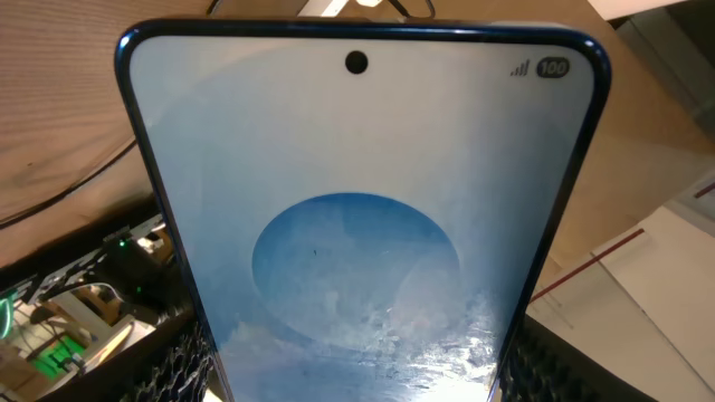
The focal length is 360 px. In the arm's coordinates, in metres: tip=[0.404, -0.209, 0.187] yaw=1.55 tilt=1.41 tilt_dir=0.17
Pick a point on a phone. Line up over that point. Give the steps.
Phone: at (358, 257)
Where the gripper would land: (356, 329)
Gap right in the image ≈ 0.019 m
Gap up in the image ≈ 0.012 m
Image right, in the arm's axes = (cos(yaw), sin(yaw)) = (cos(1.55), sin(1.55)) = (0.021, 1.000)
Image up, in the arm's axes = (-sin(yaw), cos(yaw)) = (-1.000, 0.021)
Move = gap right × image right + gap up × image up = 0.019 × (0.021, 1.000) + 0.012 × (-1.000, 0.021) = (-0.012, 0.019) m
Goal = tip + move = (0.404, -0.209) + (-0.012, 0.019) = (0.392, -0.190) m
Distance to move = √((-0.012)² + 0.019²) = 0.022 m
Lined up to begin with (within 0.02 m)? 0.022 ≥ 0.02, so no
